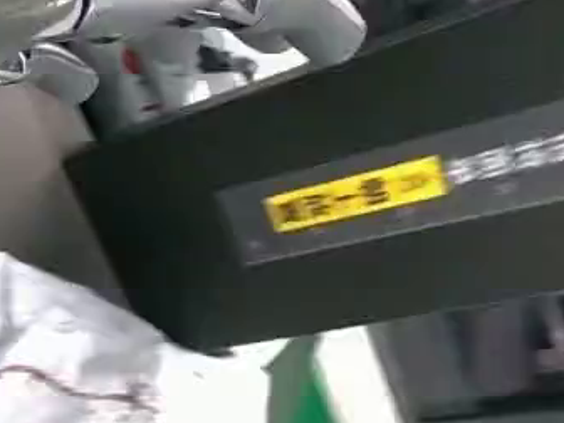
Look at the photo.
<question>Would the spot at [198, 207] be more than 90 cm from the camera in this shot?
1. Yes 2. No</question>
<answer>2</answer>
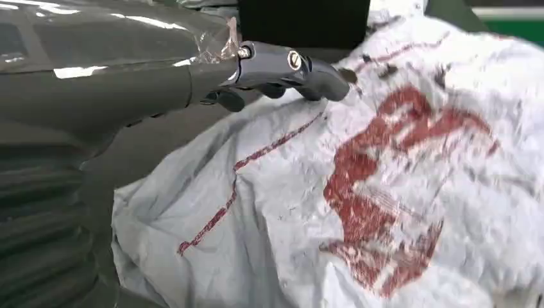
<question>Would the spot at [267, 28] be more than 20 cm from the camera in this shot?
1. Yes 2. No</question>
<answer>1</answer>
